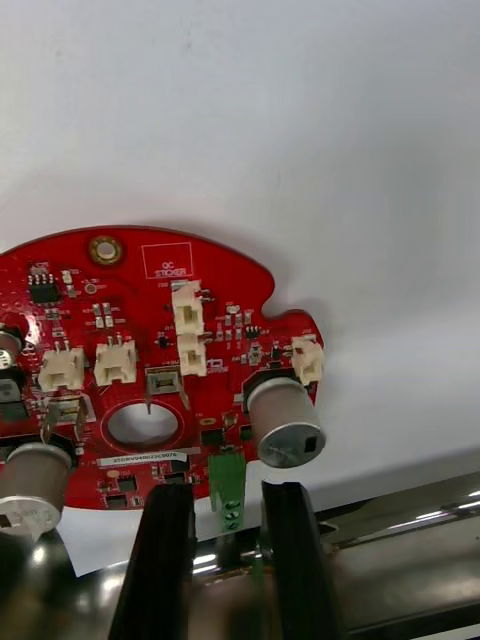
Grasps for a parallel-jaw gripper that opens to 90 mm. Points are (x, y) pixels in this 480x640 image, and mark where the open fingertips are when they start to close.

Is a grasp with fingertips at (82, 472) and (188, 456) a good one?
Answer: No

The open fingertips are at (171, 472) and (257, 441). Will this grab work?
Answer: No

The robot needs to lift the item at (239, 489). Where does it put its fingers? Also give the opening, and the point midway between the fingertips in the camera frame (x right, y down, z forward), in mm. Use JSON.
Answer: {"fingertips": [[169, 486], [278, 479]], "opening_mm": 31, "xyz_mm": [-2, 50, 113]}

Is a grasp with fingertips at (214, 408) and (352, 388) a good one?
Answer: Yes

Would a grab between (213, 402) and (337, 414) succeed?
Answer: Yes

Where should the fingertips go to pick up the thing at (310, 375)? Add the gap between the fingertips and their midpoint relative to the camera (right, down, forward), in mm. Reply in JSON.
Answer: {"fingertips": [[242, 357], [335, 429]], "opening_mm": 37, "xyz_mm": [15, 21, 95]}

